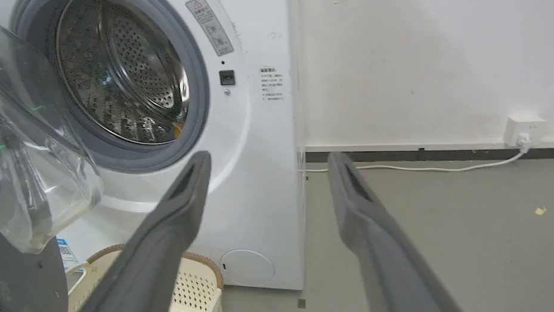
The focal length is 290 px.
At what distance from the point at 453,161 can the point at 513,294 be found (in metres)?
0.514

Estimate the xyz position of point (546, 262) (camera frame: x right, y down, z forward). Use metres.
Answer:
(0.613, 0.243, 0.675)

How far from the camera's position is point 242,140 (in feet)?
1.537

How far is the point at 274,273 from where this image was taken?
0.614 meters

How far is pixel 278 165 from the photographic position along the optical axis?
0.475 metres

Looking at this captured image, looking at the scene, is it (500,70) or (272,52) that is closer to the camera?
(272,52)

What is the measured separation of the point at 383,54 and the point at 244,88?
63.0cm

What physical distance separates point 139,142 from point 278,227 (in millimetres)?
315

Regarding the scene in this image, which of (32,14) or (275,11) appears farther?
(32,14)

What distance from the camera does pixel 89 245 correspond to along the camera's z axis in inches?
25.27

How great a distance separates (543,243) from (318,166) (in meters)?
0.644

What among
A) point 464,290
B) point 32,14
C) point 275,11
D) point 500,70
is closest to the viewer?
point 275,11

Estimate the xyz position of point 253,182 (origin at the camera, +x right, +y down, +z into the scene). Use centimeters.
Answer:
(-4.0, 4.5, 49.7)

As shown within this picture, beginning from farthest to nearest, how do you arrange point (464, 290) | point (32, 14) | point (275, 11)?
point (464, 290)
point (32, 14)
point (275, 11)

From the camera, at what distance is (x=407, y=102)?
3.147ft

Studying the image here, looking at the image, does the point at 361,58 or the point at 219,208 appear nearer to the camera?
the point at 219,208

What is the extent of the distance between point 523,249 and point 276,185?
65.3 cm

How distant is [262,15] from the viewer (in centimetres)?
36.2

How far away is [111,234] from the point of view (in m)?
0.613

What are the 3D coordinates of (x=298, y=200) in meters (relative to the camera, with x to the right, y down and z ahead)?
(0.036, 0.077, 0.511)

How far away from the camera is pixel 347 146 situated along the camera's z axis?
3.450ft

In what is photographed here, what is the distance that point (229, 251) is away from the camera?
59.3 cm

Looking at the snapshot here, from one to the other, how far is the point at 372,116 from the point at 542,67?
50.9 cm
